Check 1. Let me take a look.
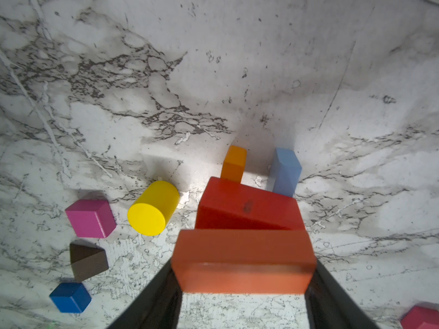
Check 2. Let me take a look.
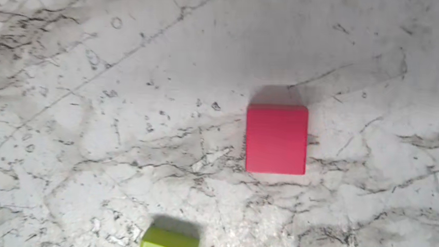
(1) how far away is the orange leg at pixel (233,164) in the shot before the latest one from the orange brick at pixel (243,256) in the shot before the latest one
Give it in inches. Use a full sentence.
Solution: The segment joining the orange brick at pixel (243,256) in the shot before the latest one and the orange leg at pixel (233,164) in the shot before the latest one has a length of 2.2 inches.
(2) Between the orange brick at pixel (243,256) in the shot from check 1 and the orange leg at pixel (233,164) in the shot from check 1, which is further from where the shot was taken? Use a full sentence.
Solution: Between the orange leg at pixel (233,164) in the shot from check 1 and the orange brick at pixel (243,256) in the shot from check 1, the object deeper in the scene is the orange leg.
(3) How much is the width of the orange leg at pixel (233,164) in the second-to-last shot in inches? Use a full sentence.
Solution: The orange leg at pixel (233,164) in the second-to-last shot is roughly 0.6 inches across.
